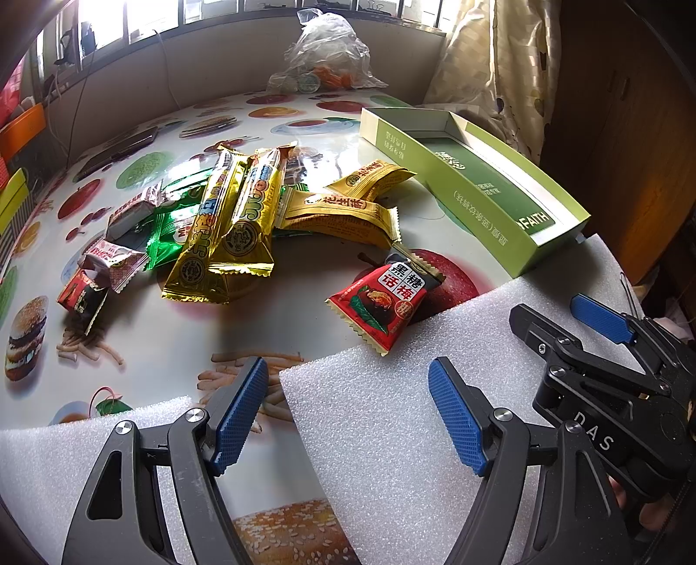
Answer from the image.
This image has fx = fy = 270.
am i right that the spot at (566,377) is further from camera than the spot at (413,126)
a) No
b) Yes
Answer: a) No
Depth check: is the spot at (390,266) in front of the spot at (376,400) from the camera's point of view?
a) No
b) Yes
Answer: a) No
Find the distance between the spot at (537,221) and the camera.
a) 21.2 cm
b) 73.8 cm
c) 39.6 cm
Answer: a) 21.2 cm
